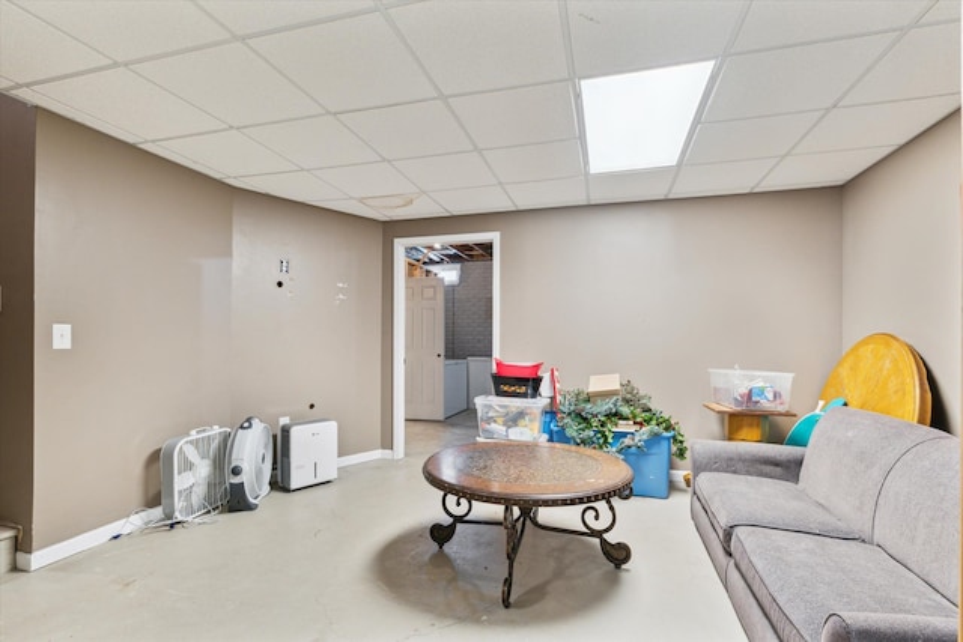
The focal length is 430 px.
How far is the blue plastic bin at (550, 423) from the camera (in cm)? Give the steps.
Endpoints: (550, 409), (548, 441)
Real size ~ 27.5 cm
Size in pixels = sqrt((550 - 548)**2 + (441 - 409)**2) = 32 px
Depth = focal length * real size / size in pixels = 430 * 27.5 / 32 = 369.5 cm
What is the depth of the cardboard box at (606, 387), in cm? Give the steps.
Endpoints: (587, 387), (621, 387)
Real size ~ 29.6 cm
Size in pixels = 621 - 587 = 34 px
Depth = focal length * real size / size in pixels = 430 * 29.6 / 34 = 374.4 cm
